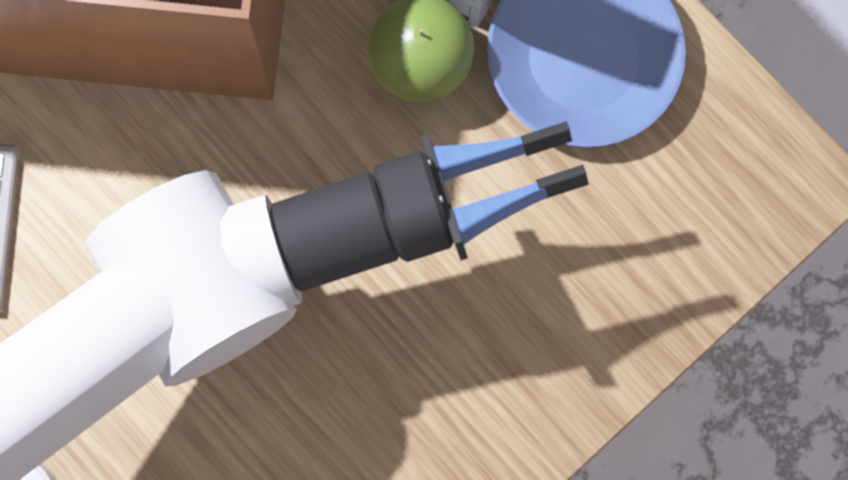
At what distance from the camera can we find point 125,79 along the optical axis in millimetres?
1388

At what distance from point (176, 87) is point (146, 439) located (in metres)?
0.276

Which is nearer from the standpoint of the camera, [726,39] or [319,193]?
[319,193]

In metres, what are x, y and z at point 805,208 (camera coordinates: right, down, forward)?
(0.300, -0.025, 1.394)

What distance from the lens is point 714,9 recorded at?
2.320m

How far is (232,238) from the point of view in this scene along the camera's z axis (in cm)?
122.9

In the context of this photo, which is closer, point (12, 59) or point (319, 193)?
point (319, 193)

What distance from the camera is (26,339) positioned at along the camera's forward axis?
1.181m

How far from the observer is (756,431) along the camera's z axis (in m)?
2.225

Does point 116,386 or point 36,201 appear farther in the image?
point 36,201

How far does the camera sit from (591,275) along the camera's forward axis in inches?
54.48

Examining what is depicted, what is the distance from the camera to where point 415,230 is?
1230 mm

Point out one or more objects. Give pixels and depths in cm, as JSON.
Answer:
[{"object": "plate", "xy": [587, 64], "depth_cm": 140.9}]

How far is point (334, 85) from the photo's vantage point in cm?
140.8

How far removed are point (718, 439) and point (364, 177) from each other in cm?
109.9

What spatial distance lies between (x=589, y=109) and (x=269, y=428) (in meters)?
0.354

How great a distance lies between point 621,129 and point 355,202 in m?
0.259

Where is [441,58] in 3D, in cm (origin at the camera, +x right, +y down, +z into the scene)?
(1.3, -13.7, 134.0)
